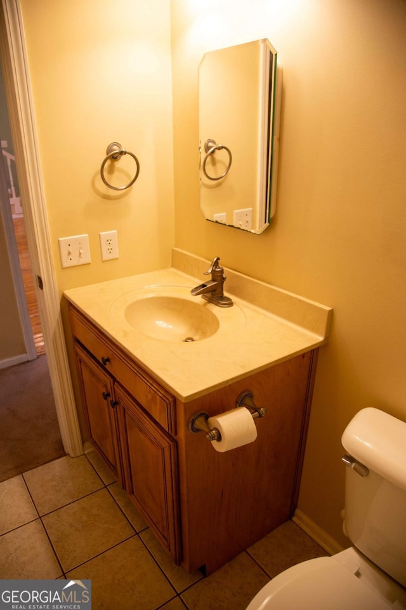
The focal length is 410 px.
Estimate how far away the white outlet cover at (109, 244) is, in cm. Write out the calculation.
Edges: (107, 231), (110, 260)
Real span ≈ 12.1 cm
Apparent span = √((110 - 107)² + (260 - 231)²) = 29 px
Depth = focal length · real span / apparent span = 410 · 12.1 / 29 = 171.1 cm
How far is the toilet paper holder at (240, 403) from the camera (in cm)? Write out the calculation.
Edges: (191, 431), (253, 396)
Real span ≈ 19.4 cm
Apparent span = √((253 - 191)² + (431 - 396)²) = 71 px
Depth = focal length · real span / apparent span = 410 · 19.4 / 71 = 112.0 cm
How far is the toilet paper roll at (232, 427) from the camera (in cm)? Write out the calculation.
Edges: (211, 441), (255, 425)
Real span ≈ 12.4 cm
Apparent span = √((255 - 211)² + (441 - 425)²) = 47 px
Depth = focal length · real span / apparent span = 410 · 12.4 / 47 = 108.2 cm
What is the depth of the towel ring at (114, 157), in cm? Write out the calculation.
Edges: (118, 142), (118, 192)
Real span ≈ 18.8 cm
Apparent span = 192 - 142 = 50 px
Depth = focal length · real span / apparent span = 410 · 18.8 / 50 = 154.2 cm
